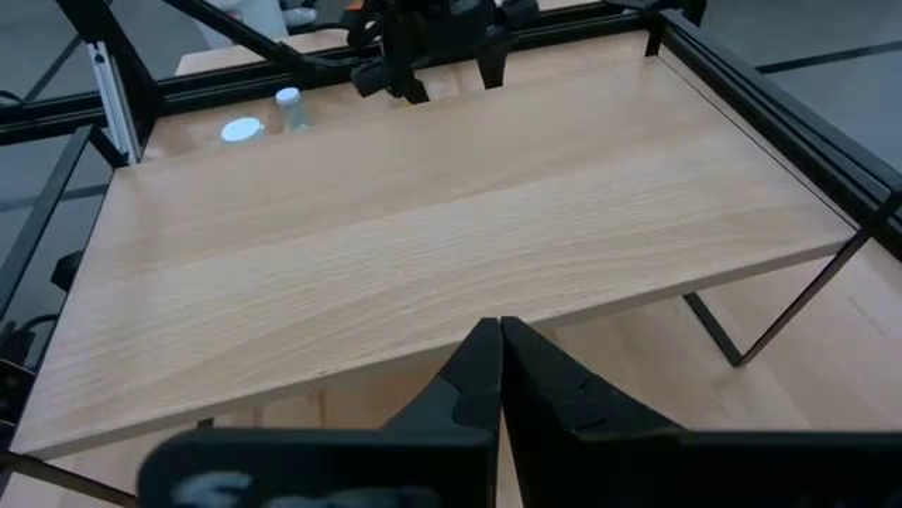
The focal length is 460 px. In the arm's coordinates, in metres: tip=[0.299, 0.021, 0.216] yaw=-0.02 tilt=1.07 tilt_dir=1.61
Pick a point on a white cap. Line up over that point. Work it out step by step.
White cap: pixel (243, 129)
Spot straight below the gripper: (504, 445)
Error right in the picture ≈ -0.231 m
Error up in the picture ≈ 0.321 m
Picture right, in the arm's axes = (cos(yaw), sin(yaw)) = (cos(-0.02), sin(-0.02)) = (1.000, -0.020)
Picture up, in the arm's axes = (-sin(yaw), cos(yaw)) = (0.020, 1.000)
Move = error right × picture right + error up × picture up = -0.231 × (1.000, -0.020) + 0.321 × (0.020, 1.000) = (-0.225, 0.326) m
Target = tip + move = (0.299, 0.021) + (-0.225, 0.326) = (0.074, 0.347) m
Distance to move = √((-0.225)² + 0.326²) = 0.396 m
Lined up to begin with (within 0.02 m)? 0.396 ≥ 0.02, so no
